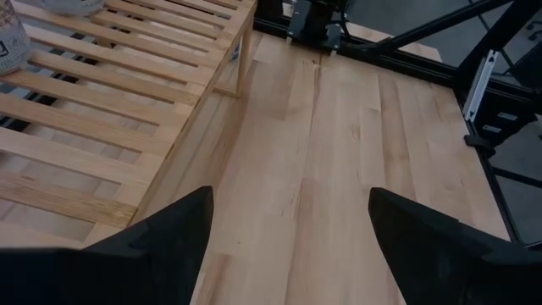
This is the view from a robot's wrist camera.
1. How far do you have to raise or lower the gripper, in its own frame, to point straight at the white canned beverage @ x=15, y=53 in m?
up: 0.057
2. Operator check: the white canned beverage @ x=15, y=53 left or right of TCP?
left
3. How much more must the gripper move forward for its fingers to be level with the white canned beverage @ x=15, y=53 in m? Leave out the unit.
0.110
